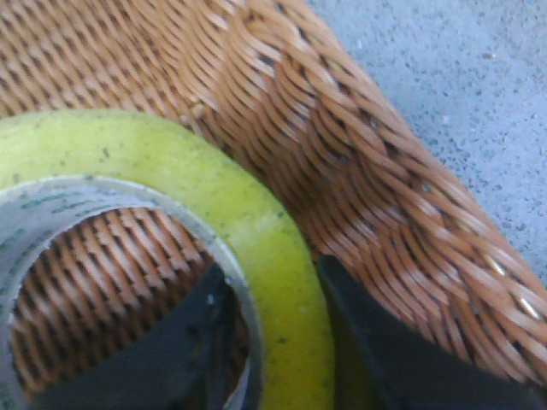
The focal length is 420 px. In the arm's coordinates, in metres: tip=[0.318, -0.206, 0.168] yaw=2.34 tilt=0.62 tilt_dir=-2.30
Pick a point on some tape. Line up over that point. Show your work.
Tape: pixel (73, 166)
Where the gripper would land: (272, 307)
Gap right in the picture ~ -0.040 m
Gap up in the picture ~ 0.028 m
Picture right, in the arm's axes = (cos(yaw), sin(yaw)) = (cos(2.34), sin(2.34)) = (-0.696, 0.718)
Picture up, in the arm's axes = (-sin(yaw), cos(yaw)) = (-0.718, -0.696)
Move = gap right * picture right + gap up * picture up = -0.040 * (-0.696, 0.718) + 0.028 * (-0.718, -0.696) = (0.008, -0.048) m
Target = tip + move = (0.318, -0.206) + (0.008, -0.048) = (0.326, -0.254) m
Distance to move = sqrt(0.008**2 + (-0.048)**2) = 0.049 m
Lined up before moving (within 0.02 m)? 0.049 >= 0.02, so no
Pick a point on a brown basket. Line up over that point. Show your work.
Brown basket: pixel (253, 73)
Where the gripper would land: (272, 307)
Gap right in the picture ~ -0.008 m
Gap up in the picture ~ 0.073 m
Picture right, in the arm's axes = (cos(yaw), sin(yaw)) = (cos(2.34), sin(2.34)) = (-0.696, 0.718)
Picture up, in the arm's axes = (-sin(yaw), cos(yaw)) = (-0.718, -0.696)
Move = gap right * picture right + gap up * picture up = -0.008 * (-0.696, 0.718) + 0.073 * (-0.718, -0.696) = (-0.047, -0.057) m
Target = tip + move = (0.318, -0.206) + (-0.047, -0.057) = (0.271, -0.263) m
Distance to move = sqrt((-0.047)**2 + (-0.057)**2) = 0.074 m
Lined up before moving (within 0.02 m)? 0.074 >= 0.02, so no
